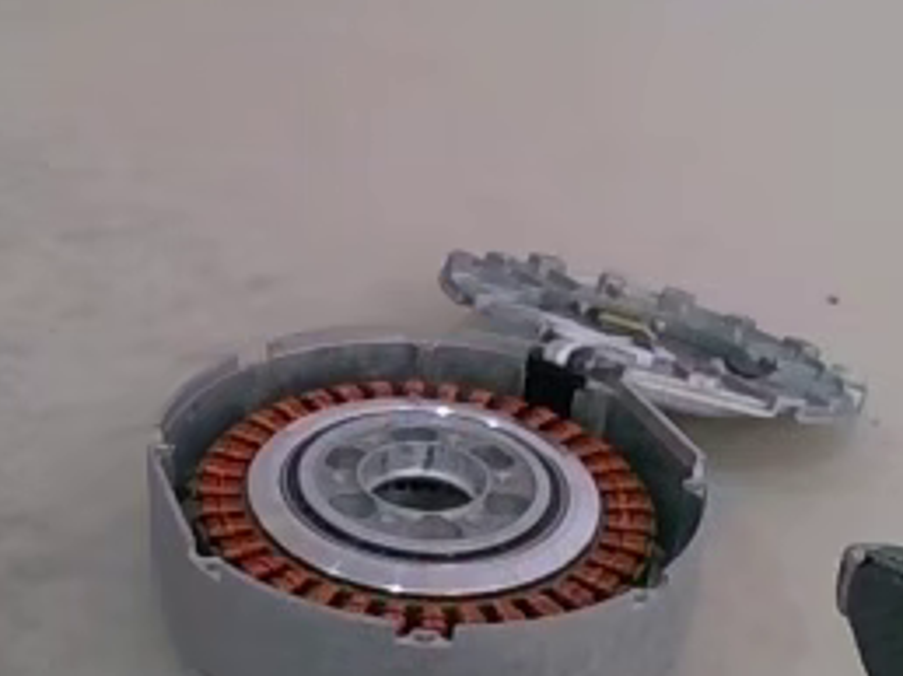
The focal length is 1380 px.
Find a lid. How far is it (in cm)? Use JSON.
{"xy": [705, 362], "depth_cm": 28.0}
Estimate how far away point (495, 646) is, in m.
0.20
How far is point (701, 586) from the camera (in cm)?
24.1
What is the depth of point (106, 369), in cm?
30.6
